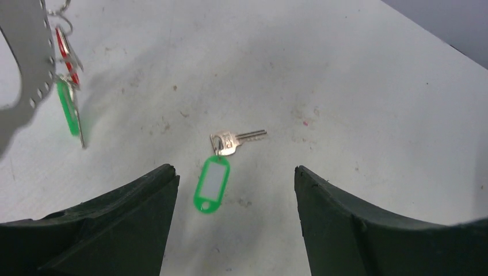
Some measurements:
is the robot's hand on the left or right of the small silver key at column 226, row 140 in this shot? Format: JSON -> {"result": "right"}
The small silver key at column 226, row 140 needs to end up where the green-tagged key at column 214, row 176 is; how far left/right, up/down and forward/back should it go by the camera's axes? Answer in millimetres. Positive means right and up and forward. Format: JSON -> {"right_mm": -9, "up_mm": -30, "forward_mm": -15}
